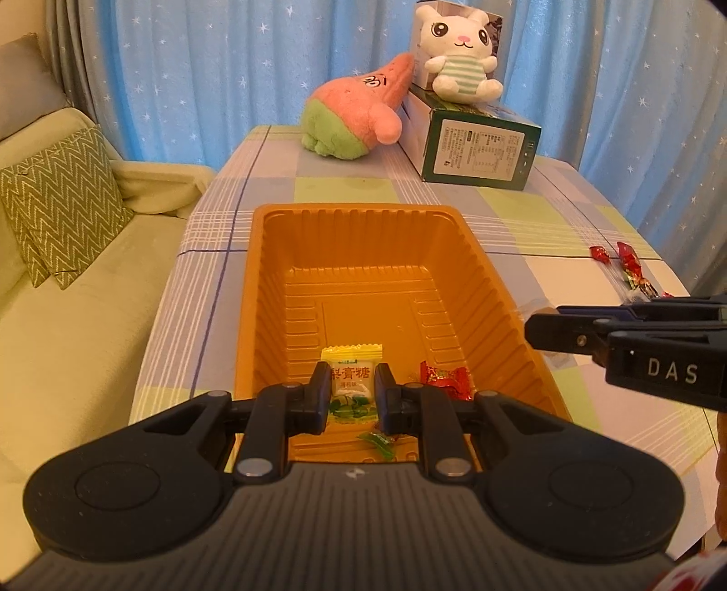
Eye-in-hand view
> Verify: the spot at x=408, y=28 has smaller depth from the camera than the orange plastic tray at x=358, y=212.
Nope.
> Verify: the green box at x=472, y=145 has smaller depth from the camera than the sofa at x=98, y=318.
Yep.
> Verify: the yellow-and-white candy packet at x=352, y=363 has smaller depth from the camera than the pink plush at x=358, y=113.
Yep.
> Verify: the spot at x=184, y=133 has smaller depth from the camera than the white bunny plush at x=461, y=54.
Nope.
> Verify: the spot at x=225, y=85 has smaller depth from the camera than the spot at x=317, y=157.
Nope.
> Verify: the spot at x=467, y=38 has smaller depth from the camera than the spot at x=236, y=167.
Yep.
